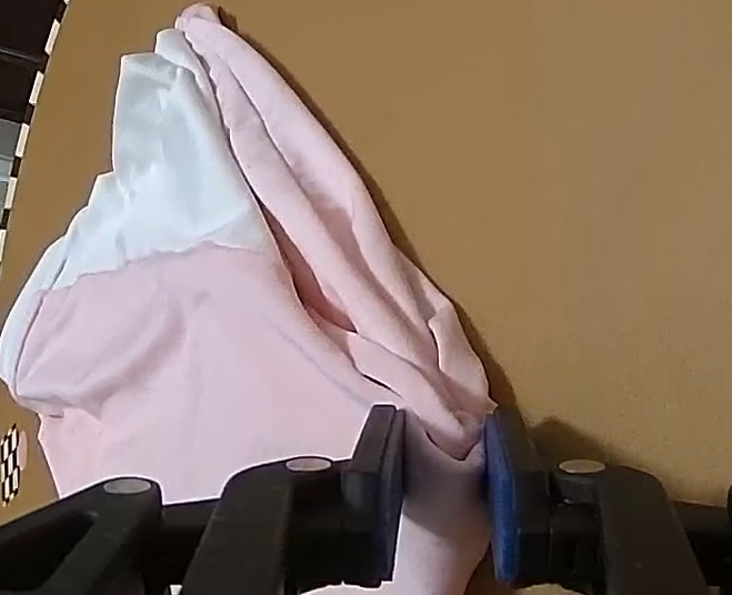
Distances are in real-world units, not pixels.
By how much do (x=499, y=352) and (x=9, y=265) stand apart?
51.9 centimetres

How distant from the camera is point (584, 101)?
172 mm

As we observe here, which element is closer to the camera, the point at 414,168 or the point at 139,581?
the point at 139,581

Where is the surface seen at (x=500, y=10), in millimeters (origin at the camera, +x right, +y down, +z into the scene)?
(33, -72, 197)

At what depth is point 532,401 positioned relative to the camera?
171mm

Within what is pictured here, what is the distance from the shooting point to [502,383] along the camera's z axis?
17.7cm

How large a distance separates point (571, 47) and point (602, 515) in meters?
0.123

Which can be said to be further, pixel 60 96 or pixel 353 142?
pixel 60 96

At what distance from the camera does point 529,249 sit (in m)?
0.178

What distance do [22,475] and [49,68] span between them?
314 millimetres

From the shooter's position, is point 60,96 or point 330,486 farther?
point 60,96

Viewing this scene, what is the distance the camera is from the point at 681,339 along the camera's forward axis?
0.145 meters

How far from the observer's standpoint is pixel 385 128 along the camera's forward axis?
22.8 cm

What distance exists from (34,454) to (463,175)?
36.8cm

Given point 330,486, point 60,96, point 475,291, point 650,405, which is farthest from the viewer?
point 60,96

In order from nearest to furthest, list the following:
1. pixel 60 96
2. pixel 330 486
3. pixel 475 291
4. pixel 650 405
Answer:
1. pixel 330 486
2. pixel 650 405
3. pixel 475 291
4. pixel 60 96

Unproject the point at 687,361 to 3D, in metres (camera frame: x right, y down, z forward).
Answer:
(0.058, 0.012, 0.143)

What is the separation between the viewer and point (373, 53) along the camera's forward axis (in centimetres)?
24.0

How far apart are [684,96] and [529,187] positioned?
4.3 cm

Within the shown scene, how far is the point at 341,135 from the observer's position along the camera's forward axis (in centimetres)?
24.6

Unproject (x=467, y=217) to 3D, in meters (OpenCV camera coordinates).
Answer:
(0.024, -0.019, 0.196)

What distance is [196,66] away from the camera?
0.966 ft
